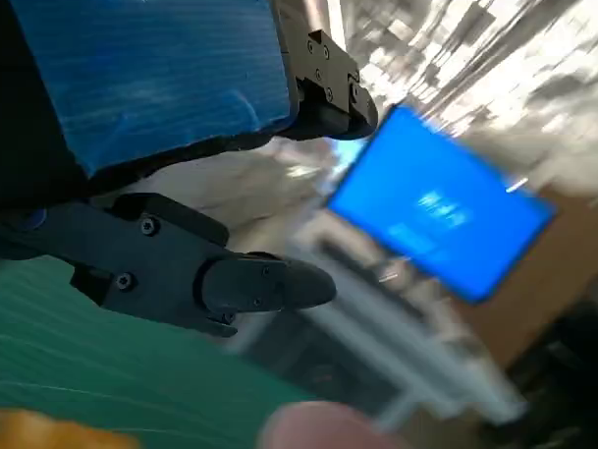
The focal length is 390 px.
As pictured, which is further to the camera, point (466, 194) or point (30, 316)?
point (466, 194)

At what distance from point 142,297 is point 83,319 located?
1.053ft

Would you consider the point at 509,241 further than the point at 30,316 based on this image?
Yes

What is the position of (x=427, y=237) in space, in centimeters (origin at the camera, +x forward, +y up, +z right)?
(111.3, -3.7, 37.2)

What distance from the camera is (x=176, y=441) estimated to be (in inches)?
11.77

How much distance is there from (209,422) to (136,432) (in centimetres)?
7.1

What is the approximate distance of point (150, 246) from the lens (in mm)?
84

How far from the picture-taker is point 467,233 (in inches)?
43.48

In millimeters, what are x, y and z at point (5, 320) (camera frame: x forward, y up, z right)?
(294, -75, -228)

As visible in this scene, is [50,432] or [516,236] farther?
[516,236]

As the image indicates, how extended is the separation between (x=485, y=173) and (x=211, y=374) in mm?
968

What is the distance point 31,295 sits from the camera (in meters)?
0.333

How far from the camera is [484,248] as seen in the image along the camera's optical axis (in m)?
1.111

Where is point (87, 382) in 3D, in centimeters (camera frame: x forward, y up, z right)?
(29.6, -12.3, -16.5)

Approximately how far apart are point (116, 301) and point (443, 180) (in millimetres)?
1108

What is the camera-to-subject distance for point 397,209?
1.101 meters

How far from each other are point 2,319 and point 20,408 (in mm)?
82

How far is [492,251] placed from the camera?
1.112m

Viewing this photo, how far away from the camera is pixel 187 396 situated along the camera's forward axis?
349 mm

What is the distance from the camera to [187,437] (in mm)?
309

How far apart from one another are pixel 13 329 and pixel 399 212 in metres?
0.962
